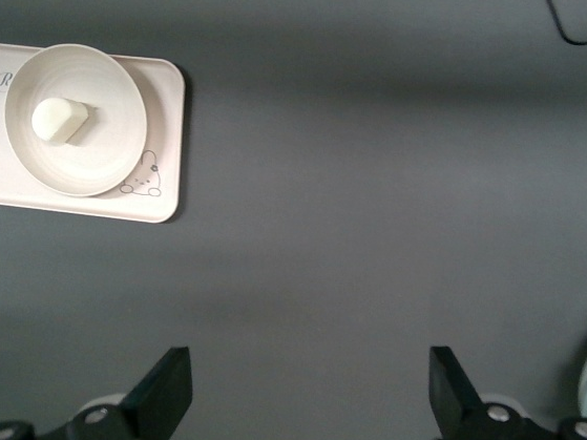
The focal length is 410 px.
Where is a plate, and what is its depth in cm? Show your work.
Location: (97, 159)
Opposite edges: (22, 66), (128, 173)
Apparent size = √((128 − 22)² + (173 − 66)²) = 151 px
Physical size ≈ 19.9 cm
Distance = focal length × physical size / apparent size = 410 × 19.9 / 151 = 54.0 cm
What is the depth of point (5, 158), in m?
0.581
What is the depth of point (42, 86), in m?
0.563
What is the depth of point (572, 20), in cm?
51.1
